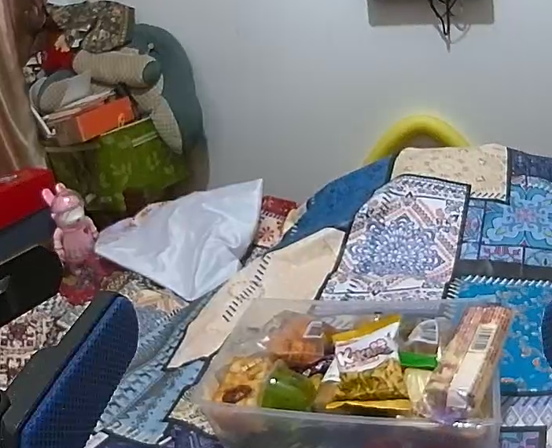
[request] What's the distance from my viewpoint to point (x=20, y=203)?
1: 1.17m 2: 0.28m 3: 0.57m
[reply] 1
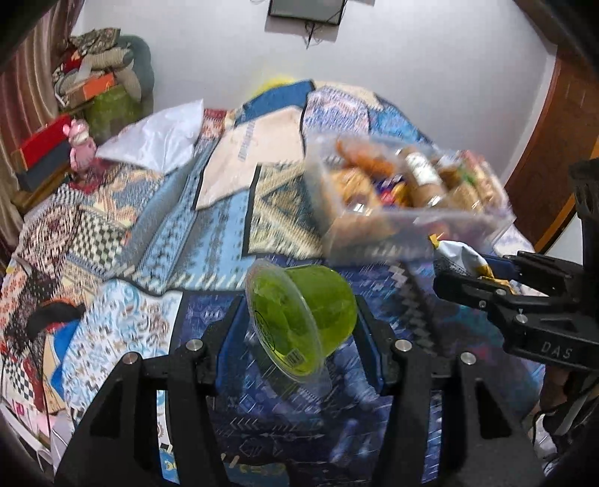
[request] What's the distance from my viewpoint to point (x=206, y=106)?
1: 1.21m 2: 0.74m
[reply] 1
